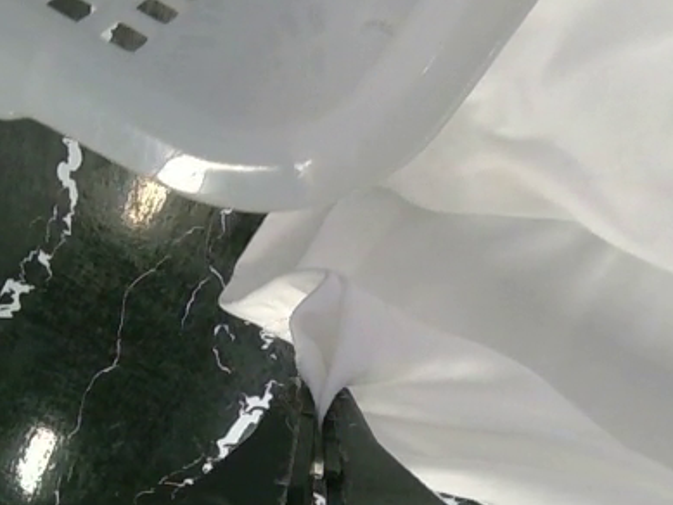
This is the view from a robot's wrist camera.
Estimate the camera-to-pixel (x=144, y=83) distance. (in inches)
4.6
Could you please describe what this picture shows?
A dark gripper is pinching the edge of a white cloth on a dark, marble-patterned surface, next to a pale plastic basket or container with small holes.
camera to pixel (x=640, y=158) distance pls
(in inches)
8.4
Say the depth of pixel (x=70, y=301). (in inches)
10.2
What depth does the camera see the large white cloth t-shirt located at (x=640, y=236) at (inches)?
8.8
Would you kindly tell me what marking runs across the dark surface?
White, marble-like veins
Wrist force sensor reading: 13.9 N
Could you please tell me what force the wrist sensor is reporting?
The wrist force sensor is reporting 13.9 N.
